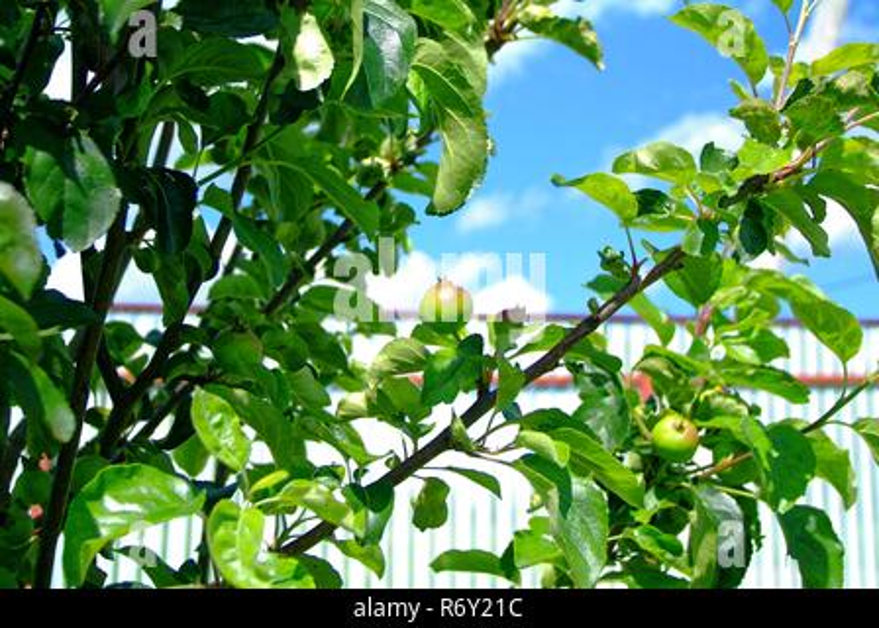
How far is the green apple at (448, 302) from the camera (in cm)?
119.4
